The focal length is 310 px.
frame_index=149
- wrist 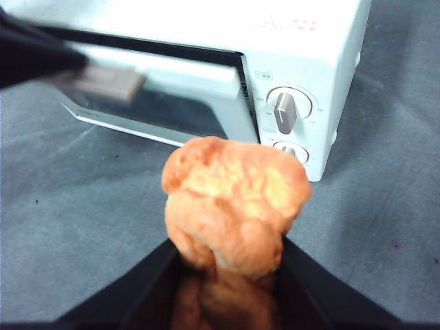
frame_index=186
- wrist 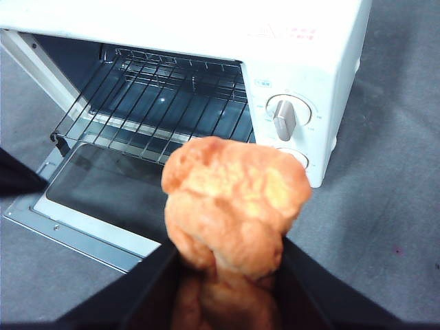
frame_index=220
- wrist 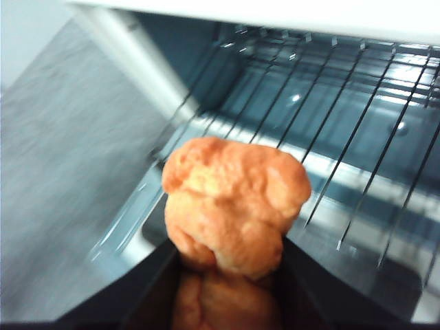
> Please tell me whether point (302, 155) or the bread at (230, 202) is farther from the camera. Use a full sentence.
Of the two, point (302, 155) and the bread at (230, 202), the farther is point (302, 155).
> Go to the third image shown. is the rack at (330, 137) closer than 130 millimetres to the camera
No
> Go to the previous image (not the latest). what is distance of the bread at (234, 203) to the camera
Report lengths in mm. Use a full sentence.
Along the camera's viewing axis, the bread at (234, 203) is 93 millimetres out.
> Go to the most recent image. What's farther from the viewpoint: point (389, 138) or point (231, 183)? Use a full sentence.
Checking point (389, 138) against point (231, 183), the farther from the camera turns out to be point (389, 138).
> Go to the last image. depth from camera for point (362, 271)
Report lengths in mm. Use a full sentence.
The estimated depth of point (362, 271) from the camera is 244 millimetres.
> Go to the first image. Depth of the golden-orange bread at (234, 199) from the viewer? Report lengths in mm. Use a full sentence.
The distance from the camera to the golden-orange bread at (234, 199) is 94 millimetres.
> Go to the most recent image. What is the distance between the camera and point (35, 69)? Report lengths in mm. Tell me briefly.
Judging by eye, point (35, 69) is 651 millimetres from the camera.
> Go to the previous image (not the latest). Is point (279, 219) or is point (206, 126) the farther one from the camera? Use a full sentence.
Of the two, point (279, 219) and point (206, 126), the farther is point (206, 126).
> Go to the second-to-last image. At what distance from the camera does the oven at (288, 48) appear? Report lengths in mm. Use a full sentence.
Seen from the camera, the oven at (288, 48) lies at a depth of 211 millimetres.
